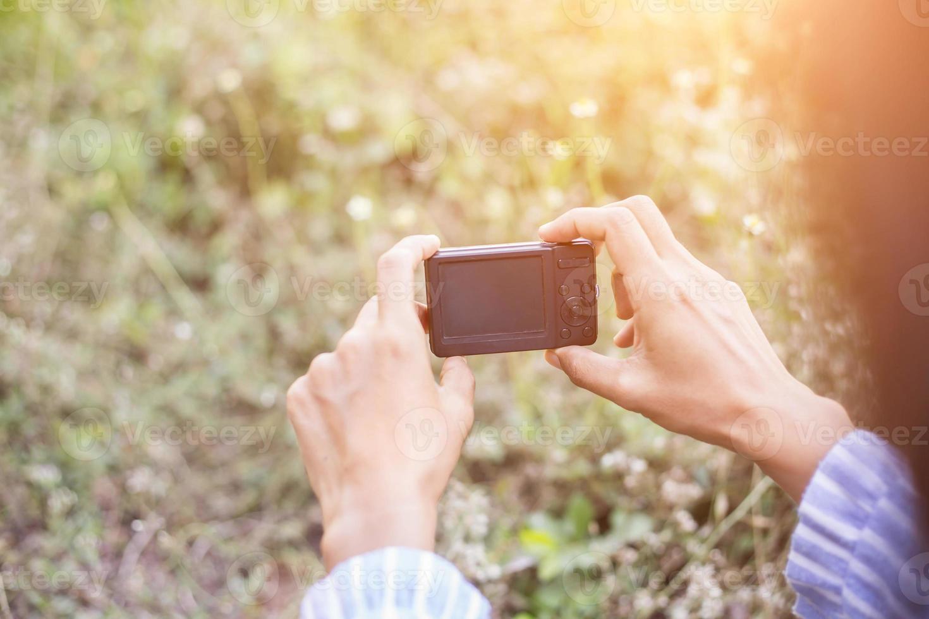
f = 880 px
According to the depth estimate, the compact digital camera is 48.9 cm from the camera.
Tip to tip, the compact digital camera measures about 9.3 cm.
